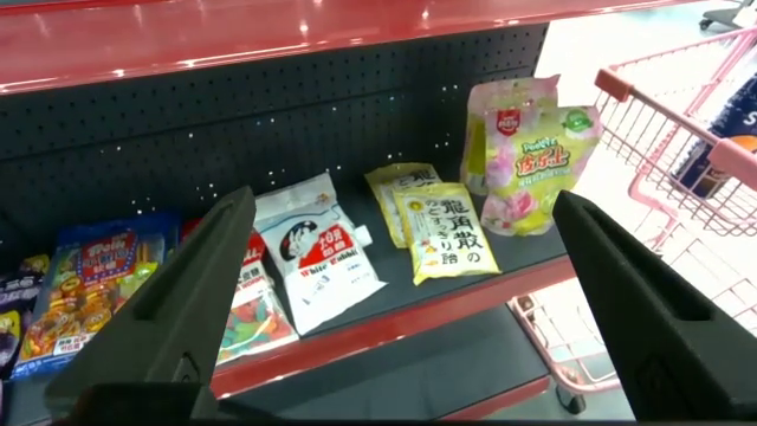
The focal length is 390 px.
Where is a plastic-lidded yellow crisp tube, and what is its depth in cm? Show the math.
Position in the image: (445, 237)
Opposite edges: (406, 240), (479, 224)
Span in pixels = sqrt((479 - 406)^2 + (240 - 224)^2) = 75 px
Real span: about 12.5 cm
Depth = focal length * real span / span in pixels = 390 * 12.5 / 75 = 65.0 cm
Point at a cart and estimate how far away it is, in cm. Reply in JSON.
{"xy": [660, 136], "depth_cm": 54.3}
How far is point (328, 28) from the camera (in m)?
0.235
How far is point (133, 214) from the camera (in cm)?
61.9
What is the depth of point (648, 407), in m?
0.085
